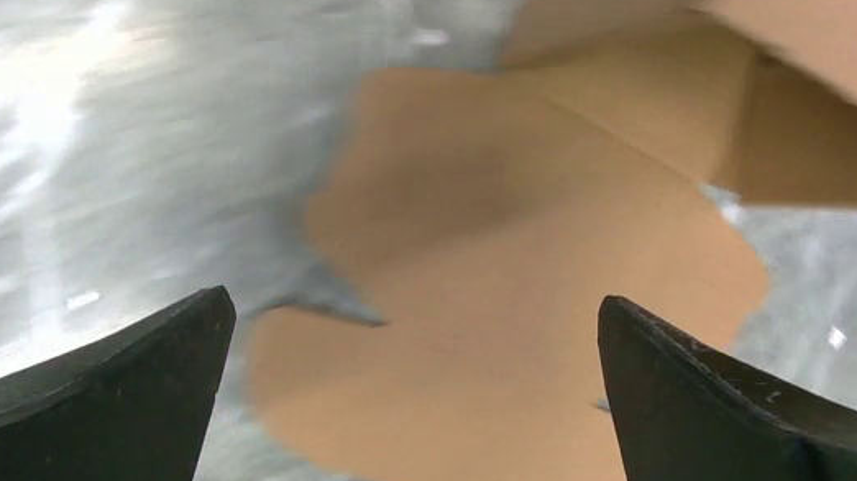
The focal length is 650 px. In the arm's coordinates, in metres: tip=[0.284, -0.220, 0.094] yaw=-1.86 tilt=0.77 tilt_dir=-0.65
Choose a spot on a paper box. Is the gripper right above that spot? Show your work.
Paper box: at (741, 20)
Where the gripper would land: (347, 241)
Gap right in the picture ~ 0.062 m
Gap up in the picture ~ 0.063 m
Picture right, in the arm's axes = (cos(yaw), sin(yaw)) = (cos(-1.86), sin(-1.86)) = (-0.285, -0.958)
Picture up, in the arm's axes = (-sin(yaw), cos(yaw)) = (0.958, -0.285)
Move = gap right * picture right + gap up * picture up = 0.062 * (-0.285, -0.958) + 0.063 * (0.958, -0.285) = (0.043, -0.077) m
New position = tip + move = (0.284, -0.220) + (0.043, -0.077) = (0.327, -0.297) m
Length of the move = sqrt(0.043**2 + (-0.077)**2) = 0.088 m
Lined up (within 0.02 m)? 0.088 >= 0.02, so no
